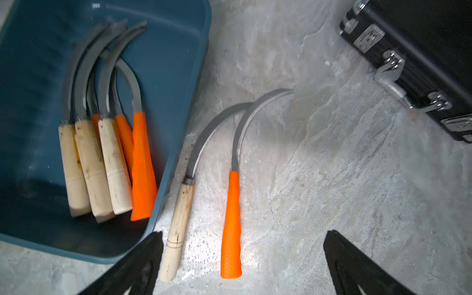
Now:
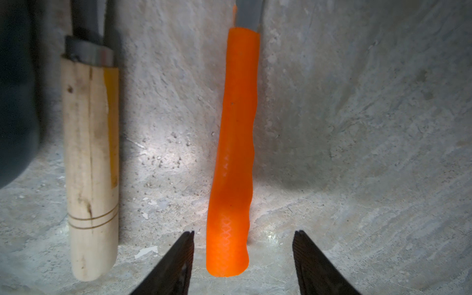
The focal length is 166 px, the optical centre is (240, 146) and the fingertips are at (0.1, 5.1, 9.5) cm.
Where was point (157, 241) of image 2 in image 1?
[195, 266]
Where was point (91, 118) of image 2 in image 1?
[186, 201]
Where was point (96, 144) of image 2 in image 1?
[185, 210]
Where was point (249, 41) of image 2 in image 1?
[236, 173]
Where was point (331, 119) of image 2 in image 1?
[268, 196]
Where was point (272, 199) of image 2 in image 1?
[250, 236]
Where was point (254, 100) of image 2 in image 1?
[239, 192]
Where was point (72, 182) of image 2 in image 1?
[175, 225]
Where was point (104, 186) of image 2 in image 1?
[183, 228]
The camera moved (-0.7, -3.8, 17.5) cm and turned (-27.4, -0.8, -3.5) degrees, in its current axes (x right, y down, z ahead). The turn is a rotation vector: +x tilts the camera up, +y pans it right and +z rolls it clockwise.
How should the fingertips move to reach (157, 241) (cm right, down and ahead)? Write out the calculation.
In image 1: (195, 266)
Lens distortion: small, but non-square pixels can throw off triangulation
Estimated depth: about 12.9 cm
Right of the camera: about -6.5 cm
Down from the camera: about 6.9 cm
Offset = (right, down, depth) - fingertips = (-6.5, 6.9, 12.9) - (0.1, 5.1, 9.5) = (-6.6, 1.8, 3.4) cm
Would closing now pinch that exact spot? no
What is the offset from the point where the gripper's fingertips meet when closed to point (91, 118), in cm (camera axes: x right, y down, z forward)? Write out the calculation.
In image 1: (186, 201)
Lens distortion: small
With the camera's turn undone = (186, 201) rotated by (27.4, 0.8, 3.5) degrees = (190, 116)
Shift in x = 190 - 91 = 99 px
Pixels from centre = 190 - 240 = -50 px
Depth = (focal length * move right - pixels from centre * move ahead) / shift = (166 * (-0.7) - (-50) * 17.5) / 99 = (-116.2 - (-875)) / 99 = 758.8 / 99 = 7.7 cm
Right of the camera = (x - centre x) * depth / focal length = (91 - 240) * 7.7 / 166 = -6.9 cm
Down from the camera = (y - centre y) * depth / focal length = (118 - 146) * 7.7 / 166 = -1.3 cm
Offset = (right, down, depth) - fingertips = (-6.9, -1.3, 7.7) - (0.1, 5.1, 9.5) = (-7.0, -6.4, -1.8) cm
Would closing now pinch that exact spot? no
